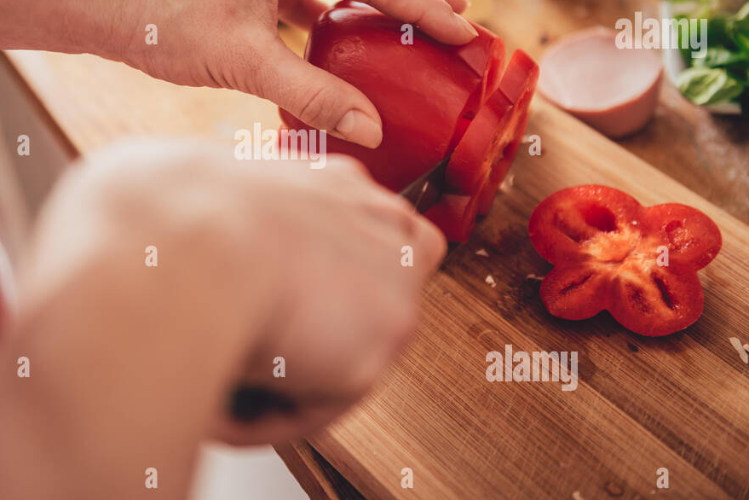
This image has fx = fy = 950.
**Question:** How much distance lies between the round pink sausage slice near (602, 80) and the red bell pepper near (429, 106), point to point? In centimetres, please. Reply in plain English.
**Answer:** The direct distance between the round pink sausage slice near (602, 80) and the red bell pepper near (429, 106) works out to 11.6 centimetres.

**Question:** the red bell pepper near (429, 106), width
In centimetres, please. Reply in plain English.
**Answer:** The physical width of the red bell pepper near (429, 106) comes out to 8.8 centimetres.

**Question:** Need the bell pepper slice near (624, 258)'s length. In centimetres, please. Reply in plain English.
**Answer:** The length of the bell pepper slice near (624, 258) is about 6.5 centimetres.

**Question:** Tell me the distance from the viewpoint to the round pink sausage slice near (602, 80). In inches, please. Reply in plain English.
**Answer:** In this image, the depth of the round pink sausage slice near (602, 80) is roughly 16.3 inches.

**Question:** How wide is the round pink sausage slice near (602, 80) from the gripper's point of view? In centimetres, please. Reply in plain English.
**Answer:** To grasp the round pink sausage slice near (602, 80), the gripper must open about 5.3 centimetres.

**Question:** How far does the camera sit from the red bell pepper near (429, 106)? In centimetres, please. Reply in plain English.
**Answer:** The camera is separated from the red bell pepper near (429, 106) by 34.1 centimetres.

